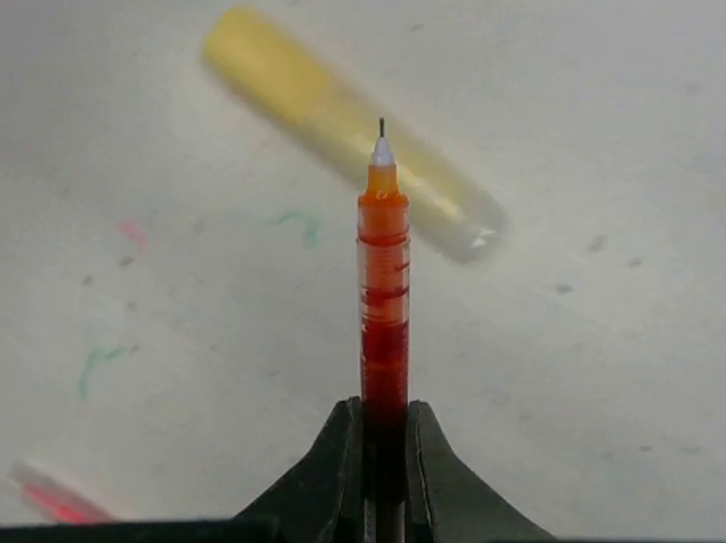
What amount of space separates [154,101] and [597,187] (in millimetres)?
162

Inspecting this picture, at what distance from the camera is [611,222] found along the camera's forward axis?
0.734 feet

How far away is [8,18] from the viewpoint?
0.235 m

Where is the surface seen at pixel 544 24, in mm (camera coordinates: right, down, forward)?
(65, -88, 226)

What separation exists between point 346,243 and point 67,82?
0.381 feet

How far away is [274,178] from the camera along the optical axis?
0.229 meters

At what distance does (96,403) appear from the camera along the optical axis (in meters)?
0.231

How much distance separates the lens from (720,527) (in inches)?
8.62

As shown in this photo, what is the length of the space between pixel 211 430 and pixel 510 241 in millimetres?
128

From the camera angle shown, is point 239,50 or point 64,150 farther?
point 64,150

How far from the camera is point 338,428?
122 mm

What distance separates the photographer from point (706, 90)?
22.3cm

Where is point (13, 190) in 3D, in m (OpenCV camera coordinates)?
(-0.126, -0.029, 0.233)

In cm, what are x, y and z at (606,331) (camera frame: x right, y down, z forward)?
(8.8, 2.2, 22.3)

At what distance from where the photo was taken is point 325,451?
110mm

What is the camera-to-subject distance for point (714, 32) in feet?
0.733

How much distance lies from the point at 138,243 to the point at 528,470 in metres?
0.164

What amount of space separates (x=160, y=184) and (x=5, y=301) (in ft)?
0.234

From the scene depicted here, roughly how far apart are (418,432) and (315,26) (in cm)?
16.4
